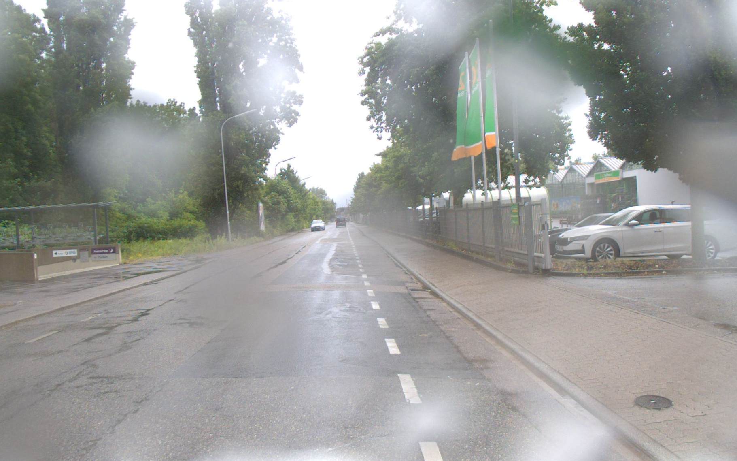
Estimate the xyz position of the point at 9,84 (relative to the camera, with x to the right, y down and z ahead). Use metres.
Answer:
(-30.35, -11.74, 55.15)

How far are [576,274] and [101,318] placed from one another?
9.83 metres

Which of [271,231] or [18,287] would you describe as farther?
[271,231]

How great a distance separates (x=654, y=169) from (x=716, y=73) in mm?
2486

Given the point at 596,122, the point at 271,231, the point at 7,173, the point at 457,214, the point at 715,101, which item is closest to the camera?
the point at 715,101

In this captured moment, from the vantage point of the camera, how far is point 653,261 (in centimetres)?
1588

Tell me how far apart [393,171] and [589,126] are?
26958 millimetres

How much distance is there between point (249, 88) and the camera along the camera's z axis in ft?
192

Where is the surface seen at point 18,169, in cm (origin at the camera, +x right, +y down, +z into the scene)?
(-3047, -503, 5689)

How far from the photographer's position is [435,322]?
10.2m

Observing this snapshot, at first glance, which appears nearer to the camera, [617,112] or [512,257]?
[617,112]

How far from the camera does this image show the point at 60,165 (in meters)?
63.6

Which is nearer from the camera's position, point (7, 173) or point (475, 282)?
point (475, 282)

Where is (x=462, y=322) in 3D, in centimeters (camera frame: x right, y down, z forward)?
(149, 139, 1036)

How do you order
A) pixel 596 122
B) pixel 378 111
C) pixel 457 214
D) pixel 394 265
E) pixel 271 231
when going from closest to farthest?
pixel 596 122 < pixel 394 265 < pixel 457 214 < pixel 378 111 < pixel 271 231

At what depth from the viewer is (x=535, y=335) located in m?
8.44

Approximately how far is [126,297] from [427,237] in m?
20.2

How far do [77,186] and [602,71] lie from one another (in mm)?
55983

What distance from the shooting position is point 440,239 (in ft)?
96.4

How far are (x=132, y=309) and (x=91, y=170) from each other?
5256 cm

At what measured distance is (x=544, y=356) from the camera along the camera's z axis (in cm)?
745

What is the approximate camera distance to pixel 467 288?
14.6 m

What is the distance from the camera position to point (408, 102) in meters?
27.6
